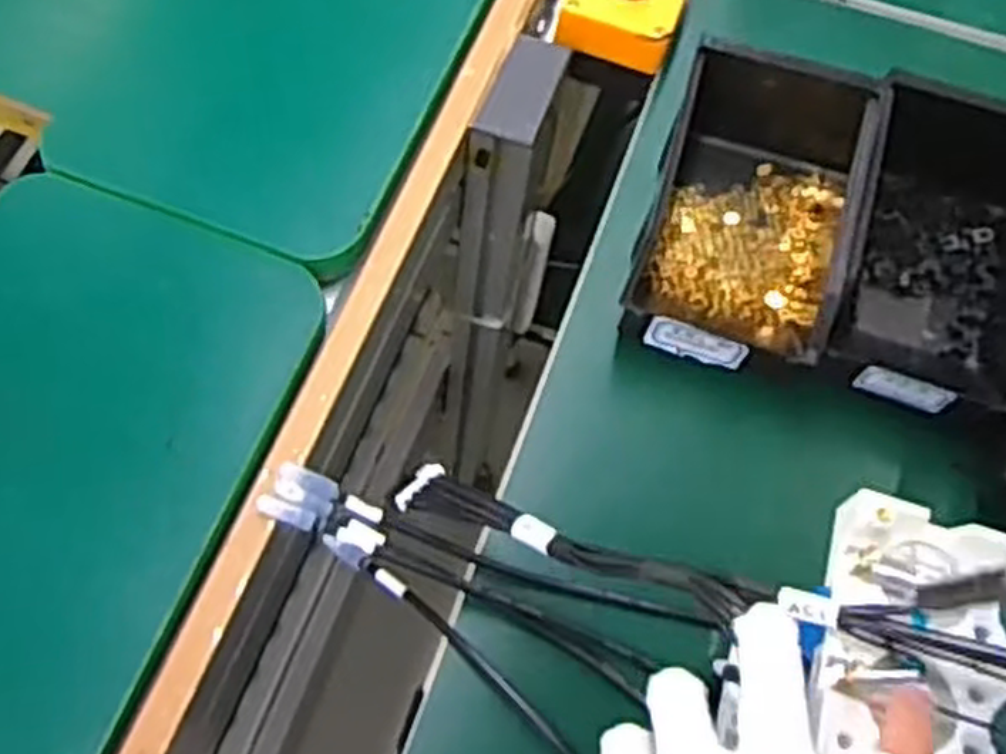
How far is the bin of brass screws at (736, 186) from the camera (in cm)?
58.9
